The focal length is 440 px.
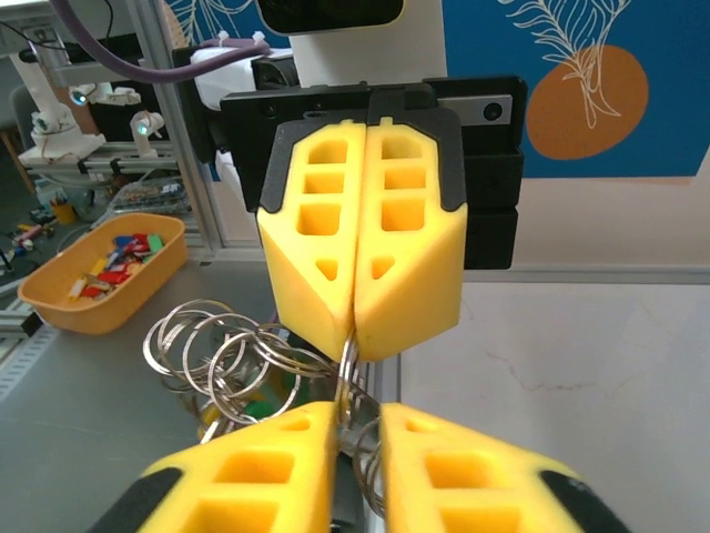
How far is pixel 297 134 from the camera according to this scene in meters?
0.122

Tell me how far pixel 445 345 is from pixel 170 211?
1.989 feet

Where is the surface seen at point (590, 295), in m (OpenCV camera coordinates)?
(0.358, 0.044, 0.651)

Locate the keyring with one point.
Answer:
[222,350]

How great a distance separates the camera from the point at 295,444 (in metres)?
0.072

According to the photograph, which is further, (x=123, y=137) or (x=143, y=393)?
(x=123, y=137)

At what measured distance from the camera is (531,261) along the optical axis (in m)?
0.788

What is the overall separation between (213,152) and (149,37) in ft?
0.839

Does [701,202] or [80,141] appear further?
[80,141]

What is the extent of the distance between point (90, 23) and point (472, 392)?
2.606 ft

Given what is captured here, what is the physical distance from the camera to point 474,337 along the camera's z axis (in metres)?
0.599

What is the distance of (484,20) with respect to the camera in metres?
0.557

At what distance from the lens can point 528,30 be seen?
0.560 m

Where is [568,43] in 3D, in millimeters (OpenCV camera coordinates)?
(282, -291, 564)

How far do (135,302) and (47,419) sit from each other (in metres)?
0.192

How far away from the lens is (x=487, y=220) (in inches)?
6.02

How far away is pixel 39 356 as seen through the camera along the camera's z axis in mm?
613

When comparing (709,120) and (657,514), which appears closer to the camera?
(657,514)
